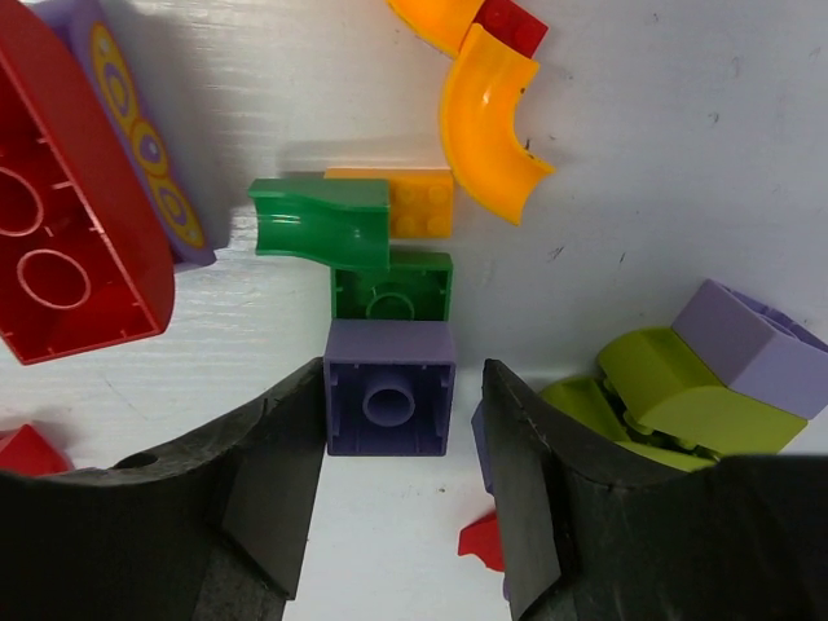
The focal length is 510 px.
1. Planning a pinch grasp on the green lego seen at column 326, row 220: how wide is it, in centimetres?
1.9 cm.
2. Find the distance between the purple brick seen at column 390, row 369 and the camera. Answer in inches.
5.1 in.
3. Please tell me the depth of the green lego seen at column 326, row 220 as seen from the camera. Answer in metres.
0.115 m.
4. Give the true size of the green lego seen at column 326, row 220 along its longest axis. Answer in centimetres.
3.1 cm.
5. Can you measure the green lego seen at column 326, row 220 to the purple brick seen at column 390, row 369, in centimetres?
4.1 cm.
